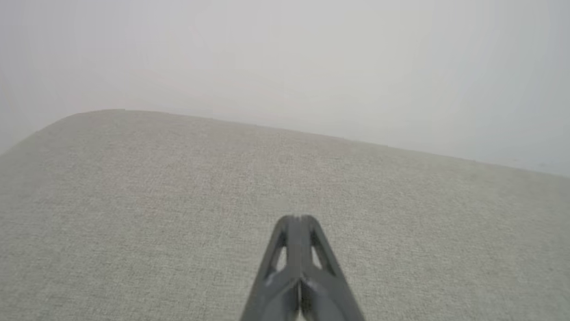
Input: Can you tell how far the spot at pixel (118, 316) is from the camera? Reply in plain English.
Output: 0.215 m or so.
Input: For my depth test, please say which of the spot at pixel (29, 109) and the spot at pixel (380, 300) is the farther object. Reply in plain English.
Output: The spot at pixel (29, 109) lies farther out.
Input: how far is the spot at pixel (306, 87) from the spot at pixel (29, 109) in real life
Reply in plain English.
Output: Just about 0.565 m.
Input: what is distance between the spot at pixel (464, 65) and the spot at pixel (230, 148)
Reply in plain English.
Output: About 0.500 m.
